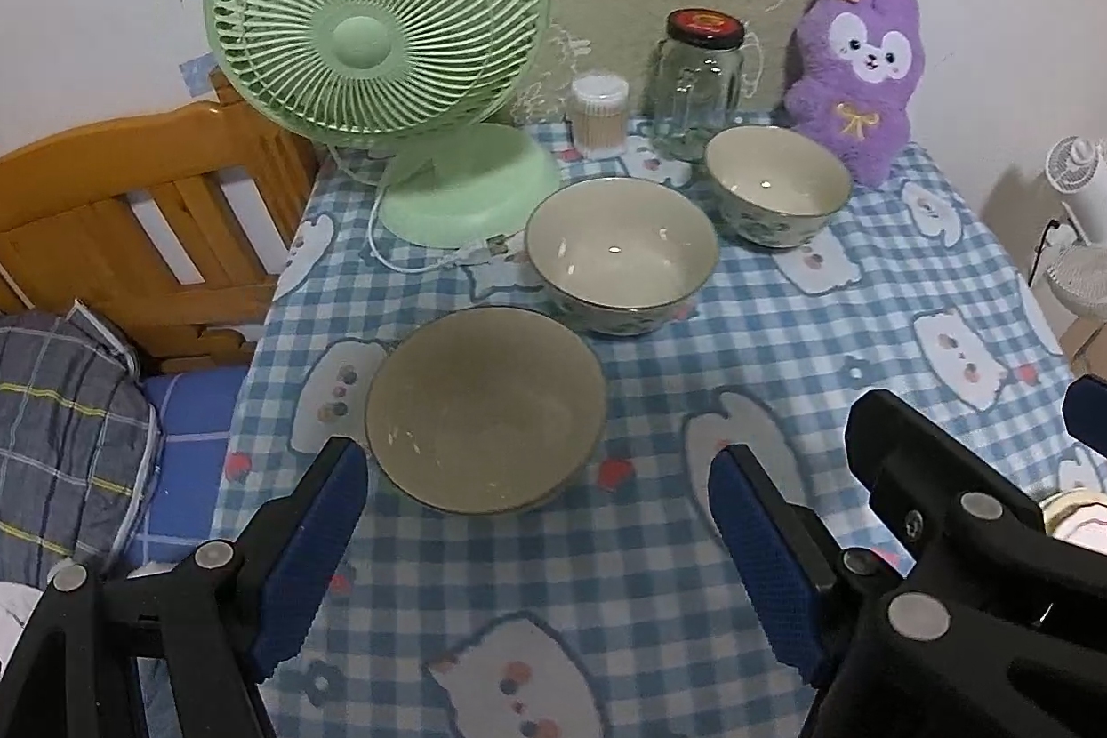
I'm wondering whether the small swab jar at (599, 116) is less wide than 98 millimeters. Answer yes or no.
yes
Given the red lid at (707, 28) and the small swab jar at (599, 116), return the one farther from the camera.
The small swab jar is deeper.
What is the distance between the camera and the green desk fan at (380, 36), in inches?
Roughly 10.5 inches from the viewpoint.
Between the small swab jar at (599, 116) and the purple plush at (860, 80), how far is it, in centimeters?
Straight line: 25.8 centimeters.
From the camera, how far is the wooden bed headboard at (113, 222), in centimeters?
Looks like 57.9 centimeters.
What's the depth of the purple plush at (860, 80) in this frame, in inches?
Estimated at 16.6 inches.
